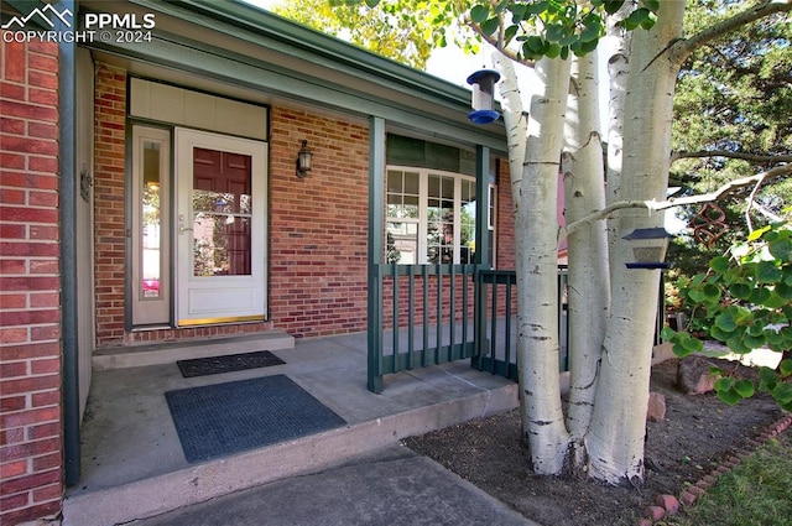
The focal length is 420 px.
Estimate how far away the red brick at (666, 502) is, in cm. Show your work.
Opposite edges: (656, 503), (680, 503)
Real size ~ 11.5 cm
Size in the image = 680 - 656 = 24 px
Depth = focal length * real size / size in the image = 420 * 11.5 / 24 = 201.2 cm
